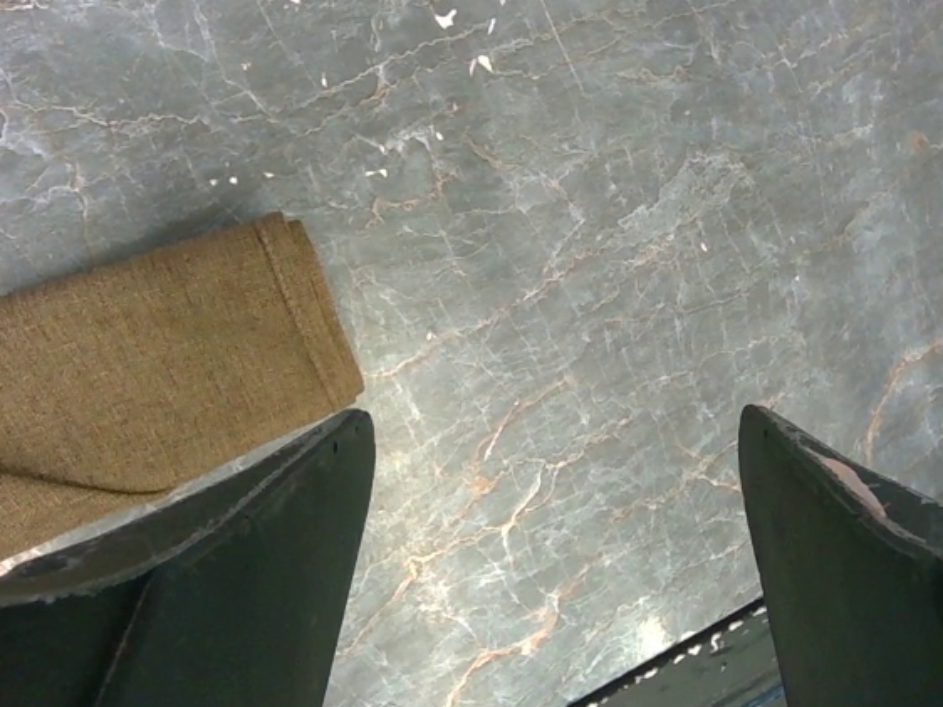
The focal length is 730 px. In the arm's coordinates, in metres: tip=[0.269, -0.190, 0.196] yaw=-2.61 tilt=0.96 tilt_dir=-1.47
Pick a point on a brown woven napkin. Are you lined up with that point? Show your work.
Brown woven napkin: at (44, 405)
Spot straight below the gripper: (347, 364)
Offset right in the picture ≈ -0.101 m
Offset up in the picture ≈ -0.009 m
Picture right, in the arm's axes = (cos(yaw), sin(yaw)) = (cos(-2.61), sin(-2.61)) = (-0.862, -0.507)
Picture up, in the arm's axes = (-sin(yaw), cos(yaw)) = (0.507, -0.862)
Move = offset right * picture right + offset up * picture up = -0.101 * (-0.862, -0.507) + (-0.009) * (0.507, -0.862) = (0.082, 0.059) m
New position = tip + move = (0.269, -0.190) + (0.082, 0.059) = (0.351, -0.131) m
Length of the move = sqrt(0.082^2 + 0.059^2) = 0.101 m
Lined up (within 0.02 m)? 0.101 >= 0.02, so no
